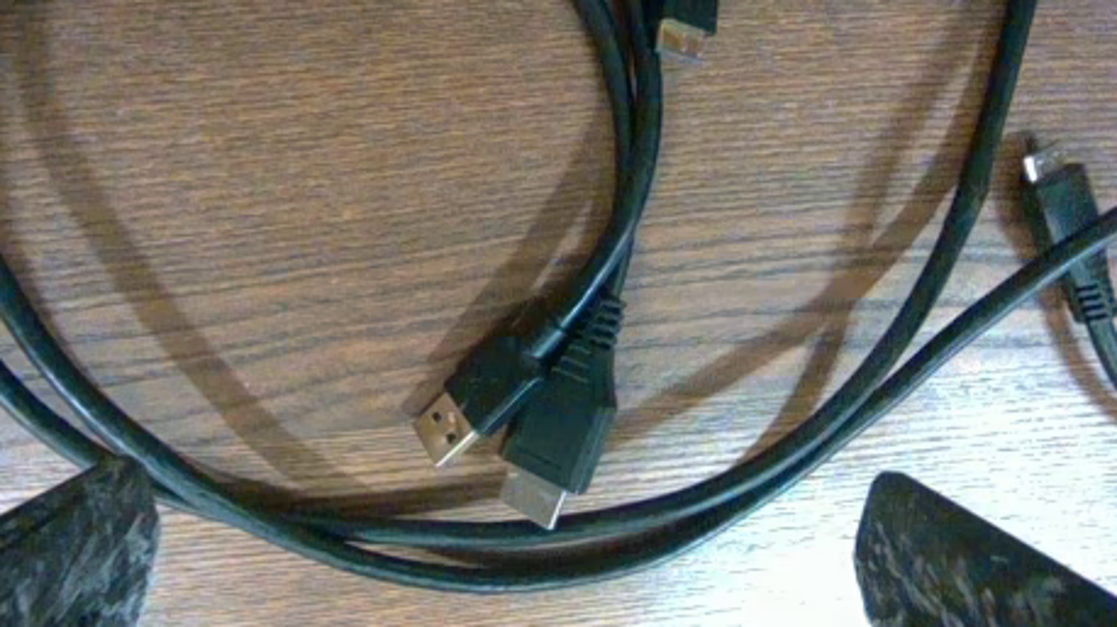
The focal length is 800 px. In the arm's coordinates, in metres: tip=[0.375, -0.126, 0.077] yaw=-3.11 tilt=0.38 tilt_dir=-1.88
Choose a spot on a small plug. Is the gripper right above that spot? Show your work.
Small plug: at (1054, 191)
Spot straight below the gripper: (470, 339)
Error right in the image ≈ 0.142 m
Error up in the image ≈ 0.035 m
Image right, in the arm's axes = (cos(yaw), sin(yaw)) = (cos(-3.11), sin(-3.11)) = (-1.000, -0.032)
Image up, in the arm's axes = (-sin(yaw), cos(yaw)) = (0.032, -1.000)
Move = error right · image right + error up · image up = 0.142 · (-1.000, -0.032) + 0.035 · (0.032, -1.000) = (-0.141, -0.040) m
Goal = tip + move = (0.375, -0.126) + (-0.141, -0.040) = (0.234, -0.166) m
Distance to move = √((-0.141)² + (-0.040)²) = 0.147 m
Lined up (within 0.02 m)? 0.147 ≥ 0.02, so no
